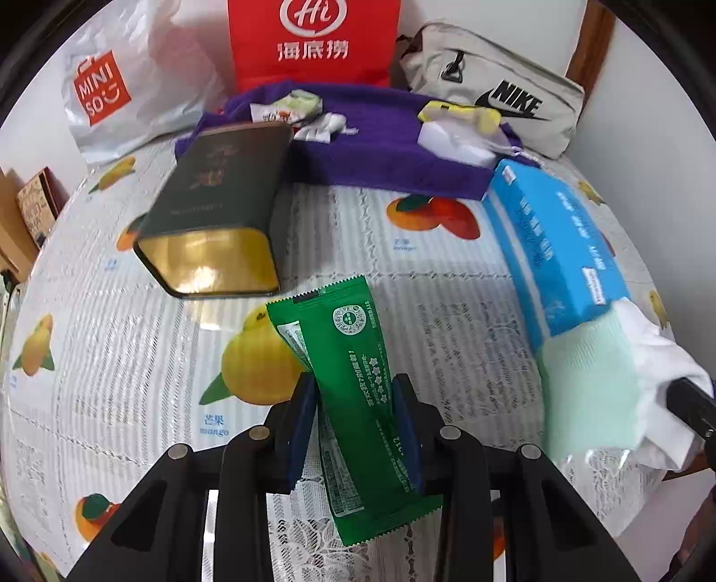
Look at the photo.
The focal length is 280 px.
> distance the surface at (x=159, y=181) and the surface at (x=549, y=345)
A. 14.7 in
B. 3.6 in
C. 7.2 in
A
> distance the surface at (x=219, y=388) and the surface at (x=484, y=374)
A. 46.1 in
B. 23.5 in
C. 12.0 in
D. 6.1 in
D
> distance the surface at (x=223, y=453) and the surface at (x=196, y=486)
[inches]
0.6 in
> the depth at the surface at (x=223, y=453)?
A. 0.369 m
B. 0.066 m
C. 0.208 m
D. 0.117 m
B
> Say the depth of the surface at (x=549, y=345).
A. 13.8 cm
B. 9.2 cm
A
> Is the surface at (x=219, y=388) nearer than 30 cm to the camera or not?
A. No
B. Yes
B
